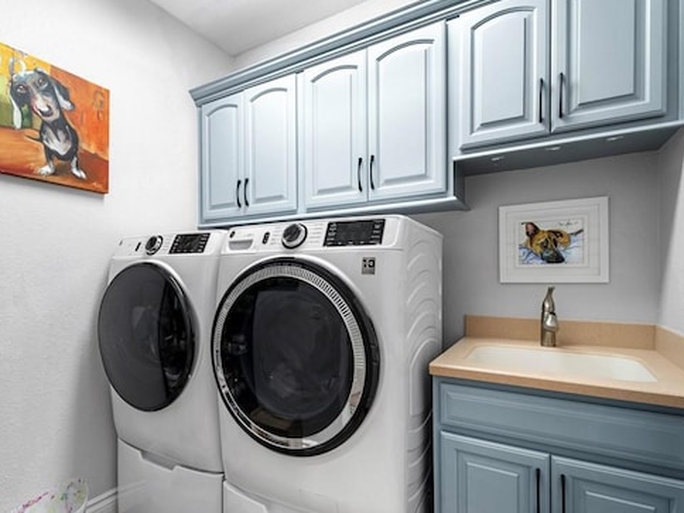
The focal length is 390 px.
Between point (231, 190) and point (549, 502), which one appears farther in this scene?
point (231, 190)

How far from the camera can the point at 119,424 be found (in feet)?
5.81

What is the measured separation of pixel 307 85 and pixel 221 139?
0.62 metres

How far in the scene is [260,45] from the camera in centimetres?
263

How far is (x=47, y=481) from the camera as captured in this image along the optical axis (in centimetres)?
161

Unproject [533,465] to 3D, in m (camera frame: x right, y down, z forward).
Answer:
(0.58, 0.65, 1.21)

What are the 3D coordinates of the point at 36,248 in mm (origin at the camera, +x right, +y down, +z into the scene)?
(-1335, -36, 1614)

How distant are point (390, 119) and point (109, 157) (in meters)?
1.39

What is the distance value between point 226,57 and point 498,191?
6.56 feet

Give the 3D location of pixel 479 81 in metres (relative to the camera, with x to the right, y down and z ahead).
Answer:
(0.53, -0.68, 1.60)

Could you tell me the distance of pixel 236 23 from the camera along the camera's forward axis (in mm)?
2387

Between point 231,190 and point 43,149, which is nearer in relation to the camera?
point 43,149

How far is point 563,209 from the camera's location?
6.05 ft

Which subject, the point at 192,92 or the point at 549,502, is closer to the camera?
the point at 549,502

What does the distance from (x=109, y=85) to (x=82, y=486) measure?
1904 millimetres

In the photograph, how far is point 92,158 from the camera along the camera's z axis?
181 cm

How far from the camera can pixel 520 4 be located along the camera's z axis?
1.54 metres

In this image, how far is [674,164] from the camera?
1479 mm

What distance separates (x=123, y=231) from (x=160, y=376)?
33.7 inches

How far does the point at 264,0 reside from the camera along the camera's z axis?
221cm

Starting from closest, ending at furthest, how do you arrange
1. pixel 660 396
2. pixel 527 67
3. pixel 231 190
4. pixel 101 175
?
pixel 660 396 < pixel 527 67 < pixel 101 175 < pixel 231 190

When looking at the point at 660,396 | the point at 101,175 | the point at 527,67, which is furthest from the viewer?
the point at 101,175

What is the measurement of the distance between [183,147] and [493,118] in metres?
1.73
